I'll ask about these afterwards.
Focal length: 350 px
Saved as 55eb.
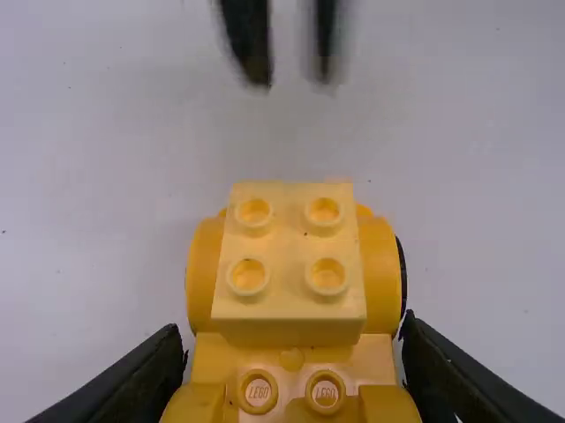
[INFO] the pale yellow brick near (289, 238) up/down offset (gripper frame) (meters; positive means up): 0.033
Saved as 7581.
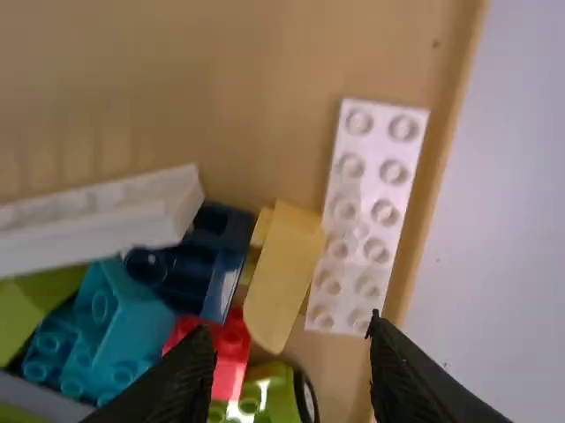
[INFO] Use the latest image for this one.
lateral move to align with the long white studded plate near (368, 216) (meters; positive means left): -0.030
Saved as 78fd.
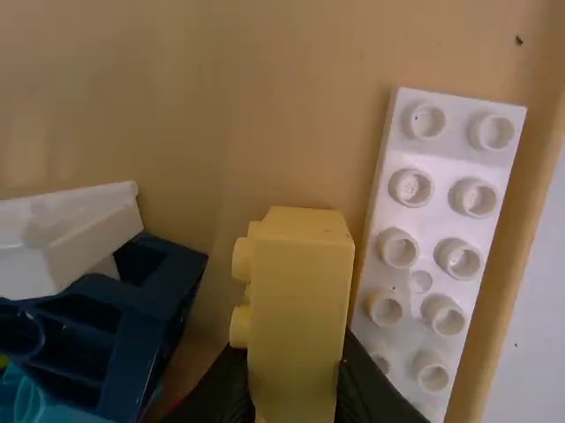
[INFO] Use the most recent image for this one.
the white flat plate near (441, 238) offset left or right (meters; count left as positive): -0.040
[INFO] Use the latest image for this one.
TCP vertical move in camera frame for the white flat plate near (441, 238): up
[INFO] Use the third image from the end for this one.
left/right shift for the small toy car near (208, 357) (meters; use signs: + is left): 0.020
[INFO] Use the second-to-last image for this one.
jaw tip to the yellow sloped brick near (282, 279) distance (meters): 0.029
